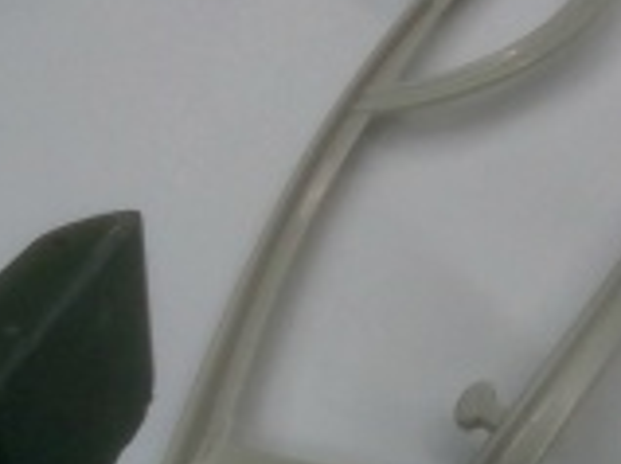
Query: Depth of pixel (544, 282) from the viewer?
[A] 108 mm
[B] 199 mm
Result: B
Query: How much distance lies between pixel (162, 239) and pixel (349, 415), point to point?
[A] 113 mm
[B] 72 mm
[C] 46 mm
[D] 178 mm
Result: B
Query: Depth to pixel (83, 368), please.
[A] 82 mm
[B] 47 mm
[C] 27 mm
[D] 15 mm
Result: A
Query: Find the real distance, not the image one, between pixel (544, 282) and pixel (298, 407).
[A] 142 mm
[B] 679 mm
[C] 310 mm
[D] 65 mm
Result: D
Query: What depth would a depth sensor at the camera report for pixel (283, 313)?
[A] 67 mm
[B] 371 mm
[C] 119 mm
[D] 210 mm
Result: D
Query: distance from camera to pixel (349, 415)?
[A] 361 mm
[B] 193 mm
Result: B
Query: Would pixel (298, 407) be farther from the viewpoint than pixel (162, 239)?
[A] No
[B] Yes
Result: A
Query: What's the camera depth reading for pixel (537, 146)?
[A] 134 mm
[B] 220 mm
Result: B
